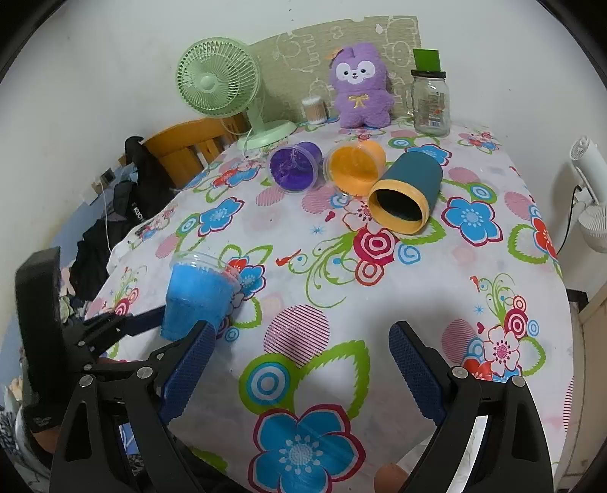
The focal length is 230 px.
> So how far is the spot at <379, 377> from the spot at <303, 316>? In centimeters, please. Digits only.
8.7
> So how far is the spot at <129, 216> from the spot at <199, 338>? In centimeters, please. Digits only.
107.5
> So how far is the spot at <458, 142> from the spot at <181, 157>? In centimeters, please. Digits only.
99.7
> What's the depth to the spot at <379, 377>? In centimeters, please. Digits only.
15.4
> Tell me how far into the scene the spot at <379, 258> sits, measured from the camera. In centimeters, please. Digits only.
22.5
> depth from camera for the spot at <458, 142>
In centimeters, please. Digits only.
34.2
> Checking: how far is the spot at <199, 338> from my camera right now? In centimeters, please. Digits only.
9.4
